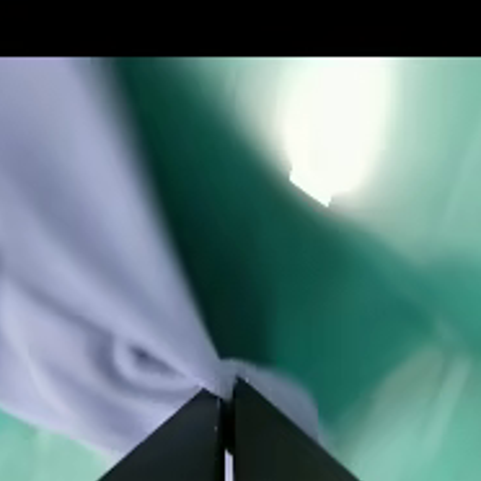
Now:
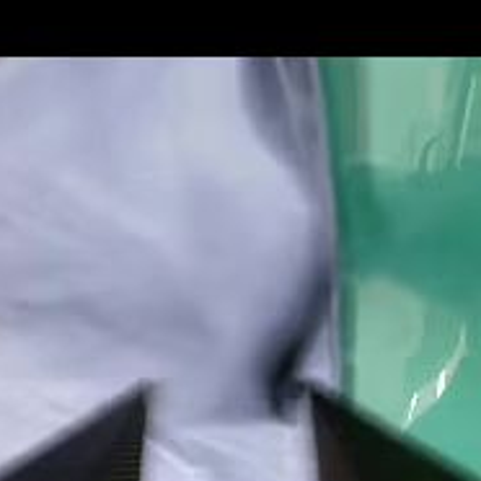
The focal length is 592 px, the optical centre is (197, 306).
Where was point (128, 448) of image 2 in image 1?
on the gripper
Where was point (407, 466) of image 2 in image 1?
on the gripper
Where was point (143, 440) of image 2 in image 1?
on the gripper
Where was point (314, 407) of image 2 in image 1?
on the gripper
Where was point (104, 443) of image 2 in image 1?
on the gripper
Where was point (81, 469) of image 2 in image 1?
on the gripper
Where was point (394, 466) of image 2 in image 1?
on the gripper
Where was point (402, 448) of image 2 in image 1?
on the gripper
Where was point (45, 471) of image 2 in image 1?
on the gripper
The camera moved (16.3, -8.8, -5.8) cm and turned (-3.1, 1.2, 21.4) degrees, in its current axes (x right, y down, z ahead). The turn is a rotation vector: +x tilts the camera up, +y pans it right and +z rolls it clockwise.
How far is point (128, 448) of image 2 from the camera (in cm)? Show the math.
Same point in image 1: it moves with the camera, so can't triangulate
Depth by eye ~ 12.7 cm
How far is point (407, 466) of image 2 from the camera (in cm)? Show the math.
Same point in image 1: it moves with the camera, so can't triangulate
Depth by eye ~ 11.2 cm
